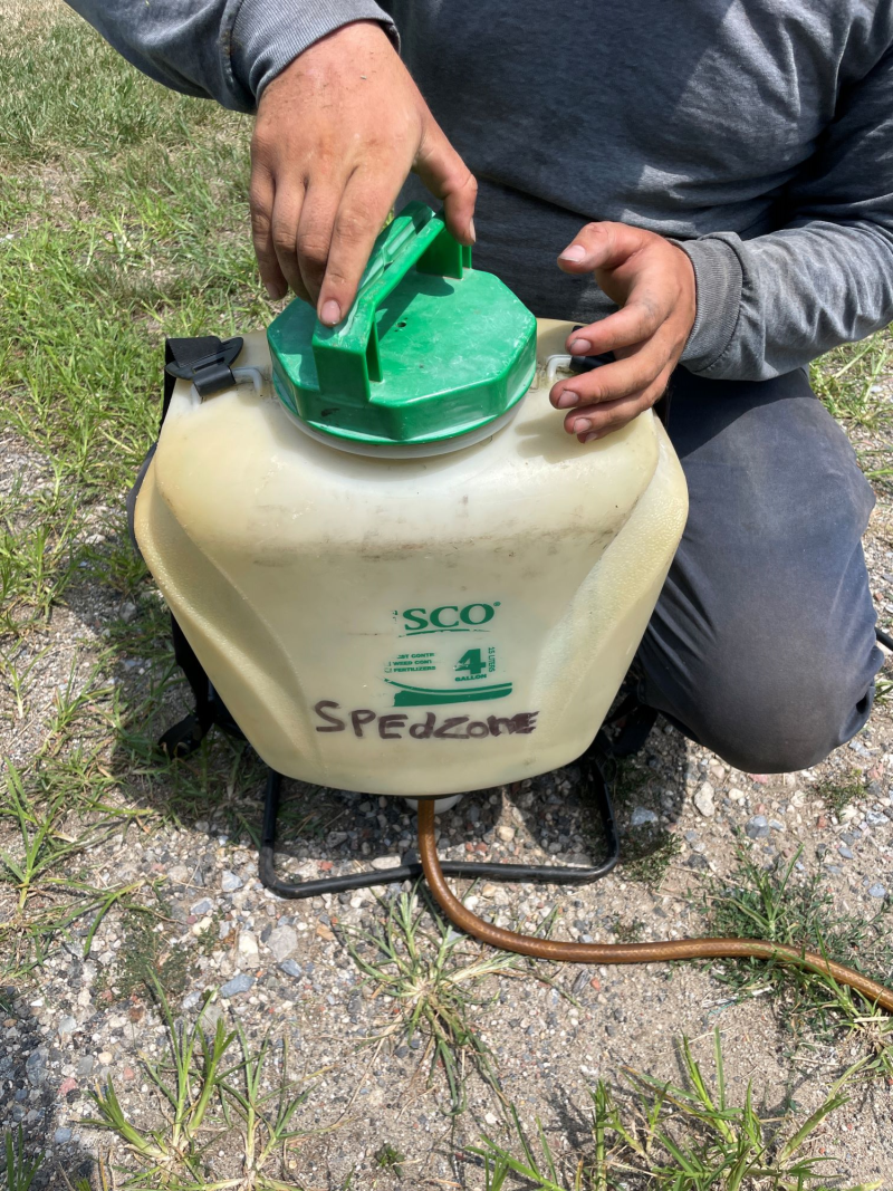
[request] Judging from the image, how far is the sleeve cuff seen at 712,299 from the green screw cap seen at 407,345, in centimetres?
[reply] 23.8 centimetres.
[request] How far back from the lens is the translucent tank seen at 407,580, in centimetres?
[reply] 79.1 centimetres.
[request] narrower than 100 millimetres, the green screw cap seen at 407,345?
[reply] No.
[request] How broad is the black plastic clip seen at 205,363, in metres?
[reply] 0.043 metres.
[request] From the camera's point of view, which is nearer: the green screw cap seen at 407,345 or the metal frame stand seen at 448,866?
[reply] The green screw cap.
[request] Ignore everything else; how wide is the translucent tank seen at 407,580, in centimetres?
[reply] 34.2 centimetres.
